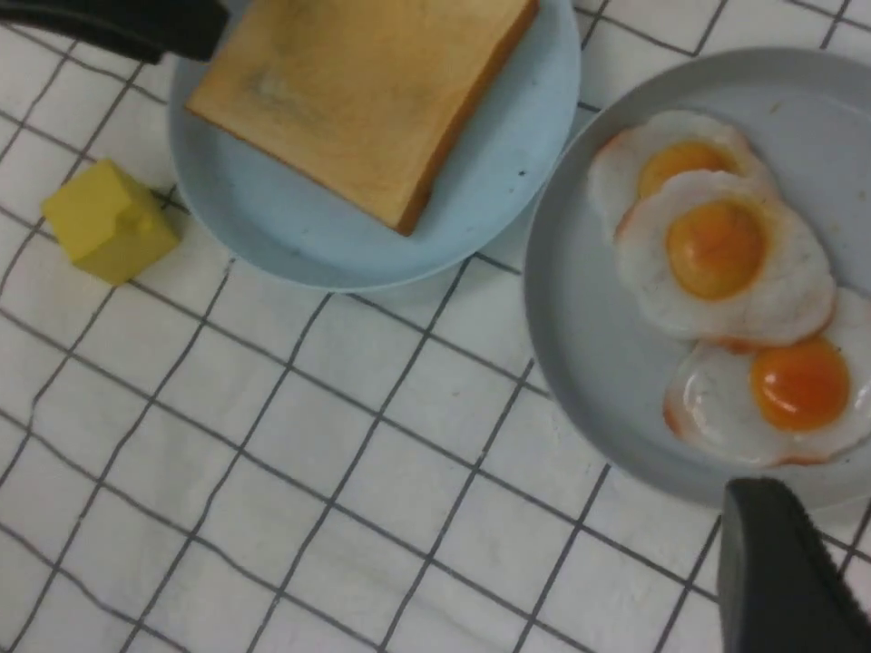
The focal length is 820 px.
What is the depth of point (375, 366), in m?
0.356
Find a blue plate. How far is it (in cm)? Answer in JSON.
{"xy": [291, 228], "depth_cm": 37.5}
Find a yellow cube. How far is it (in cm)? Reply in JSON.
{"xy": [102, 211], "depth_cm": 35.3}
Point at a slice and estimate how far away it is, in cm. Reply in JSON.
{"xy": [347, 80], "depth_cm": 36.2}
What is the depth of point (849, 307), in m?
0.325
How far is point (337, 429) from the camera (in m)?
0.352
